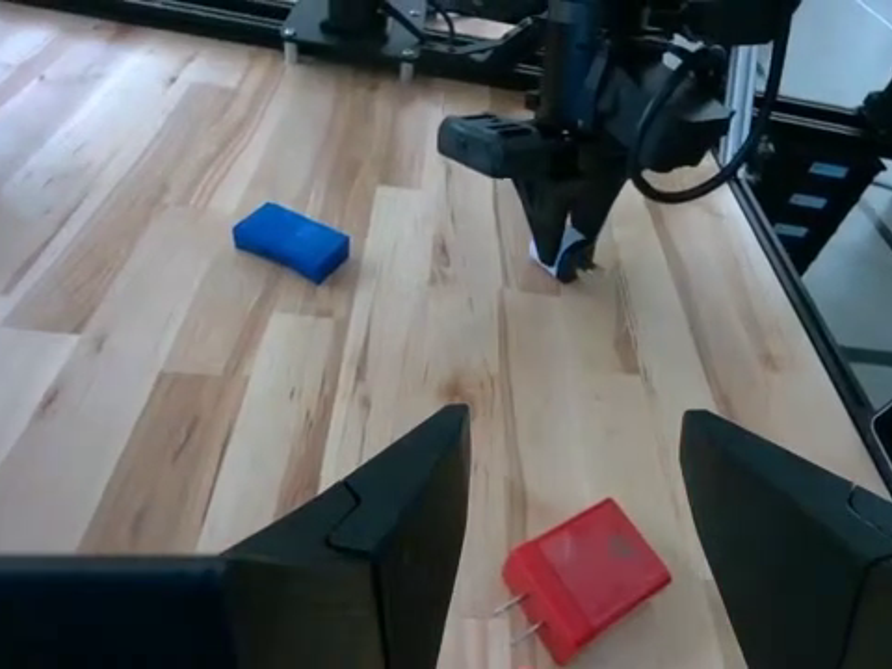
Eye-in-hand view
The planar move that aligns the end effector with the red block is 2 cm to the right and 12 cm down.
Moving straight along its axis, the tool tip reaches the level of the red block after 10 cm.
